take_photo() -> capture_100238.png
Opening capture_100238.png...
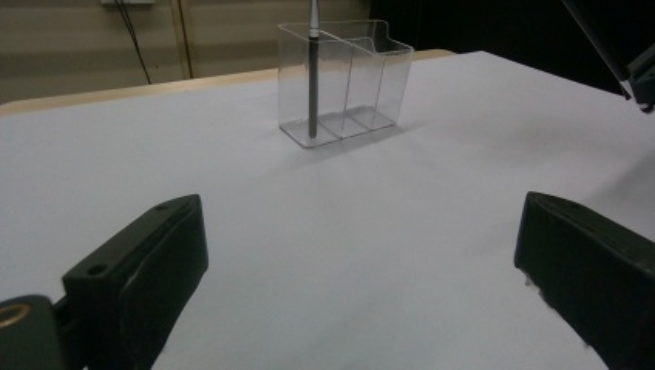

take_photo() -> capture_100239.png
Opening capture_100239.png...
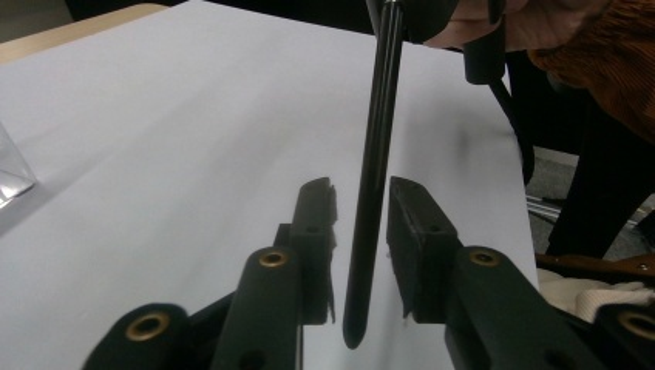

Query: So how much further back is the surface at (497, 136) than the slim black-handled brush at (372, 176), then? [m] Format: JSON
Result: {"answer_m": 0.234}
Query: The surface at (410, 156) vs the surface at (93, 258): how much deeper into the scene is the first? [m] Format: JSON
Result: {"answer_m": 0.101}
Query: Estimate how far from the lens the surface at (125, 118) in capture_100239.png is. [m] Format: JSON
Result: {"answer_m": 0.282}
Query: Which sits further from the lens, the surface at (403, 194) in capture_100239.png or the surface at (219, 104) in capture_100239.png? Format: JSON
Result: {"answer": "surface at (219, 104) in capture_100239.png"}
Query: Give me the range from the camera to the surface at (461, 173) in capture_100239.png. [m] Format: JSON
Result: {"answer_m": 0.273}
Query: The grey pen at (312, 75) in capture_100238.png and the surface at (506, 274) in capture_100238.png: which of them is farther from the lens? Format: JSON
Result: {"answer": "grey pen at (312, 75) in capture_100238.png"}
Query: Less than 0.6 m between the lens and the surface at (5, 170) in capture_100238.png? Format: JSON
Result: {"answer": true}
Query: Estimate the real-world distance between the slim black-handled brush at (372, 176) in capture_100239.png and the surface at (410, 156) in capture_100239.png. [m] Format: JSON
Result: {"answer_m": 0.205}
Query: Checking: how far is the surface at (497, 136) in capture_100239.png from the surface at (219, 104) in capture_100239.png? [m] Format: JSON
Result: {"answer_m": 0.266}
